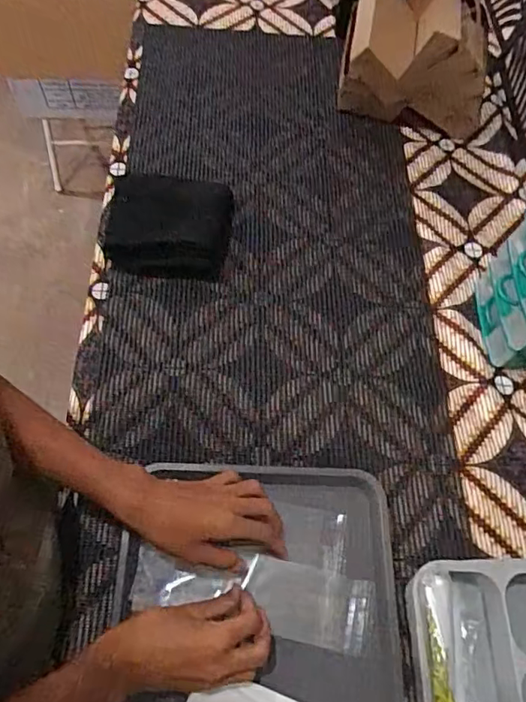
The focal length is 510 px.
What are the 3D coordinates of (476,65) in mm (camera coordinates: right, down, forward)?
(304, -406, 721)

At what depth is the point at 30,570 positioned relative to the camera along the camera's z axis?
0.47m

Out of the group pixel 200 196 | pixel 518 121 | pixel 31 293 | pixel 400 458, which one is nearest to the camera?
pixel 400 458

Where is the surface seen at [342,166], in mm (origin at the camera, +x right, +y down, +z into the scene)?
(124, -288, 792)

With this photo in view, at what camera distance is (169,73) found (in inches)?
32.72

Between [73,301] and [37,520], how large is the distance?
1122mm

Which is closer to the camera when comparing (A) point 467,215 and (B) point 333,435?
(B) point 333,435

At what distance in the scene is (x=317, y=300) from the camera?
684mm

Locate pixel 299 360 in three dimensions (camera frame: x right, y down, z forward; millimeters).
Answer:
(46, 11, 648)

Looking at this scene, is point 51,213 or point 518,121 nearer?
point 518,121

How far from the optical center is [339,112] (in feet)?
2.73

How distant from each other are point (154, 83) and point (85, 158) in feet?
3.29

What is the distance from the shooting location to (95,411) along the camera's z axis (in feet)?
1.98

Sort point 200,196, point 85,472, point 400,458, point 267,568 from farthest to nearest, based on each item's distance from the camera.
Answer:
point 200,196, point 400,458, point 267,568, point 85,472

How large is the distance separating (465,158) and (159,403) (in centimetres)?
61.1

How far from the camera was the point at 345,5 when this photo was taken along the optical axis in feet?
2.99

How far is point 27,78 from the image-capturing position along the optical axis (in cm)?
120.4

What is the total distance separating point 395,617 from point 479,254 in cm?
48.7

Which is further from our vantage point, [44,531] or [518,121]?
[518,121]

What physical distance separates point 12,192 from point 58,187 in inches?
6.09

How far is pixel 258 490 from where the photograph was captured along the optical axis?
53.8 cm

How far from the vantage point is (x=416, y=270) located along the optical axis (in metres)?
0.72

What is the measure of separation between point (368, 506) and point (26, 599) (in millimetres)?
349
